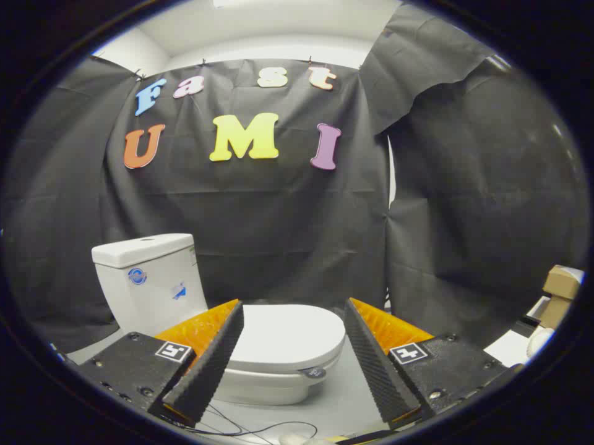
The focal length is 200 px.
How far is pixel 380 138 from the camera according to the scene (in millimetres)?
978

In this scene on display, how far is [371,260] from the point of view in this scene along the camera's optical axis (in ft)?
3.437

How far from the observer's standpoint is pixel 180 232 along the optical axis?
1039 mm

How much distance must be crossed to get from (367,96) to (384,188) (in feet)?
2.371

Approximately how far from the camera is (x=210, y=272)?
1.100 meters

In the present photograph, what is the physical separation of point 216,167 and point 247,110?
1.448ft

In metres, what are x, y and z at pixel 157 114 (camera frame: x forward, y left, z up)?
(0.855, 0.920, 0.824)

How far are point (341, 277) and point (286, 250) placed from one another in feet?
1.241

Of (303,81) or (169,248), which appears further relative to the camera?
(303,81)

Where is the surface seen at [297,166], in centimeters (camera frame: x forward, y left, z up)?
(106.3, -0.5, 35.4)

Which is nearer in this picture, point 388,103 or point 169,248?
point 169,248

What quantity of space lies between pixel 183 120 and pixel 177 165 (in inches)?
13.34

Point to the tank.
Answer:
(150, 281)

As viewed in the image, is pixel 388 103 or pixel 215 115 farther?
pixel 215 115

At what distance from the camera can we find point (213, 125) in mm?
965

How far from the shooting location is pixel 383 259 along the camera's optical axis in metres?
1.032

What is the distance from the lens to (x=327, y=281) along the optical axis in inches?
44.76

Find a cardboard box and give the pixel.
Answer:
(560,290)

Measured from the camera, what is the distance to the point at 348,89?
99.2 cm
